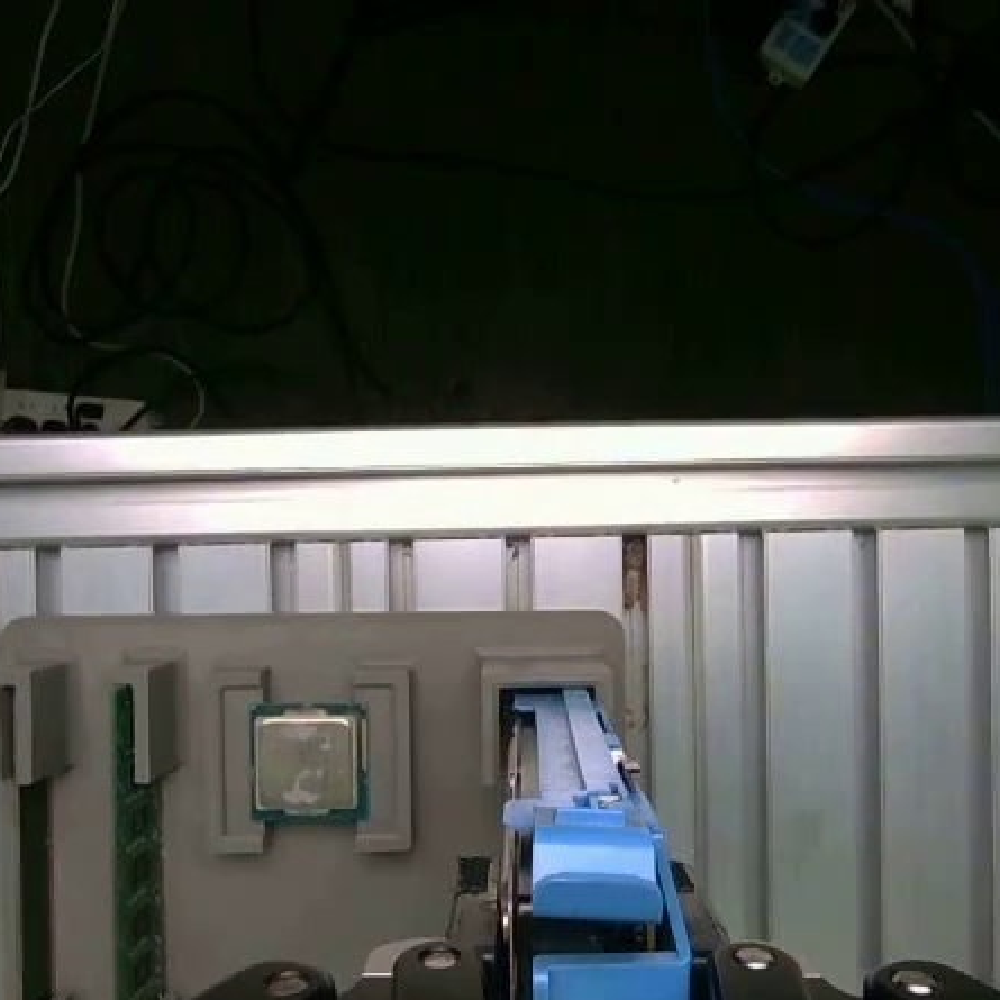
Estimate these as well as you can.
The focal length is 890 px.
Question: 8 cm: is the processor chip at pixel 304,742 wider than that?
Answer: No.

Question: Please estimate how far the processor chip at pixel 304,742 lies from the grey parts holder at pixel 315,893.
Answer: 5.3 cm.

